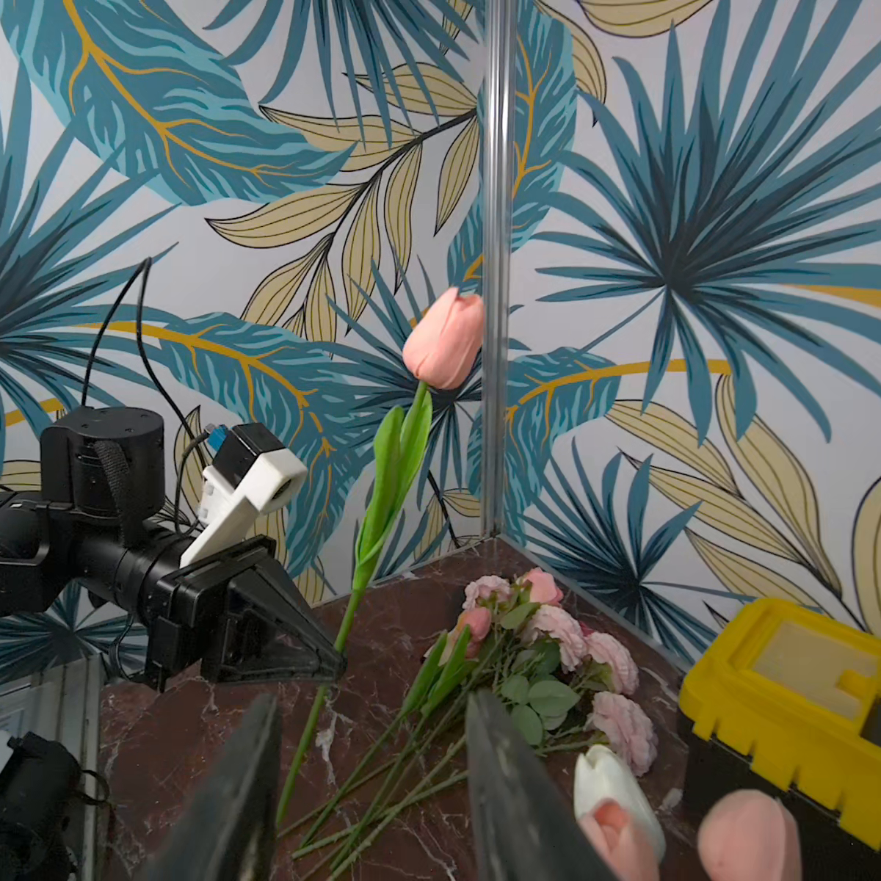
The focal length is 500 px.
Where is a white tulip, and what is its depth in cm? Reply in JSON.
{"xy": [606, 778], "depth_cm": 22.8}
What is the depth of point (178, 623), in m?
0.280
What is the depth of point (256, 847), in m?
0.078
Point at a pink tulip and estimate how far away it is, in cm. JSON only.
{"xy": [444, 343], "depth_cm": 22.8}
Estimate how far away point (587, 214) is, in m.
0.707
